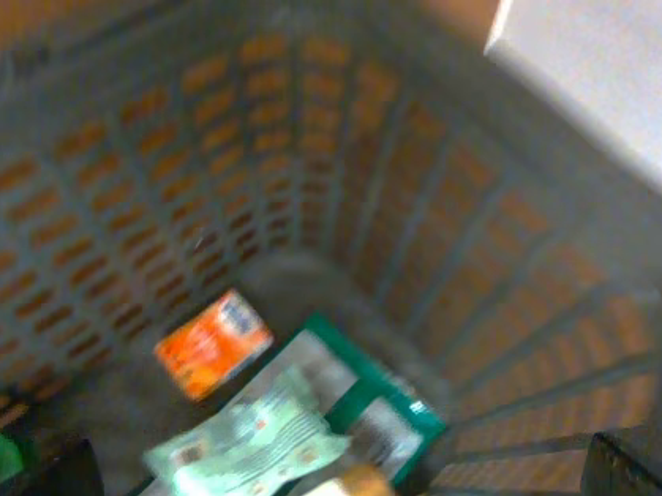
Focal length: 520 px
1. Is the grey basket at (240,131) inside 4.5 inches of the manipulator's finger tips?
no
